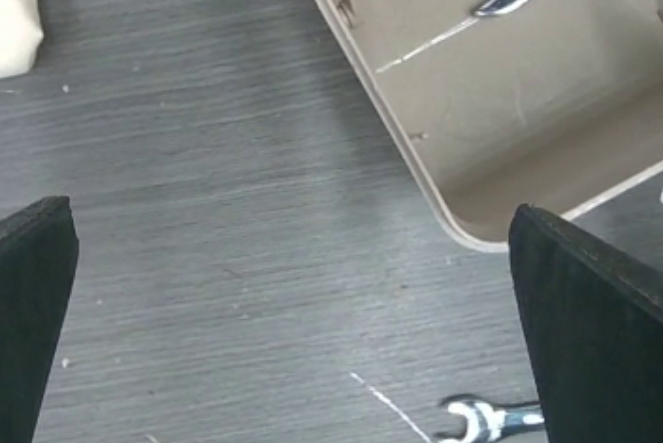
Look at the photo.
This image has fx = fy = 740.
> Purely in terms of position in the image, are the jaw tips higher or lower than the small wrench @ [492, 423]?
higher
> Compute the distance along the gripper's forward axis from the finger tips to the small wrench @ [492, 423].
1.6 inches
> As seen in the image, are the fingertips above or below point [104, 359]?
above
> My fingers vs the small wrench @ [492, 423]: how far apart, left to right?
3.8 inches to the right
